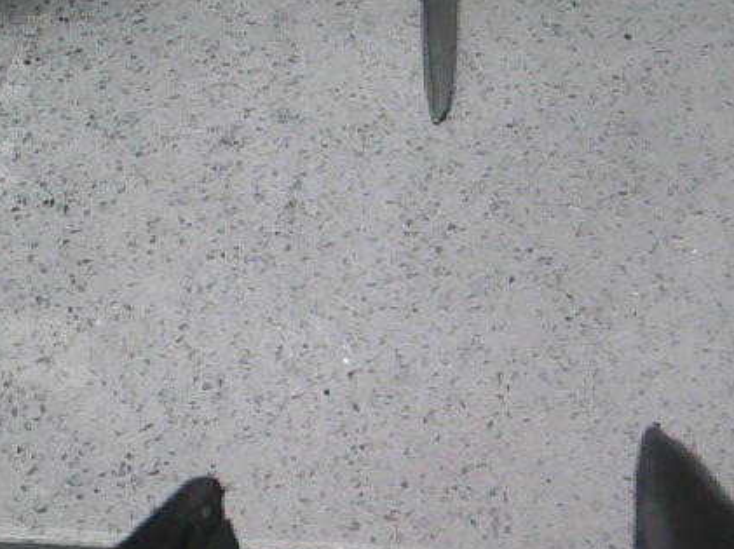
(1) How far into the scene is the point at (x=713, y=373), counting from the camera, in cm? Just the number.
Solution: 27.0
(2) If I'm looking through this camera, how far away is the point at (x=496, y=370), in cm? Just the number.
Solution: 26.9
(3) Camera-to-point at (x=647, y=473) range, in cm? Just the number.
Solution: 10.8
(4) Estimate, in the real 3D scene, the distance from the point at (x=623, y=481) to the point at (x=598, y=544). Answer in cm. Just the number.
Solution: 2.1
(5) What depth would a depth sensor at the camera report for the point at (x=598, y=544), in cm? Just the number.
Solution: 24.1
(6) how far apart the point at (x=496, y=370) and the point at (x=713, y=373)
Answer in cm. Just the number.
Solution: 7.1
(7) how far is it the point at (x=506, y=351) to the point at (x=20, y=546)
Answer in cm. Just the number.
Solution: 15.1
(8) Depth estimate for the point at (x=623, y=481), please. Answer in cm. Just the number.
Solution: 25.1
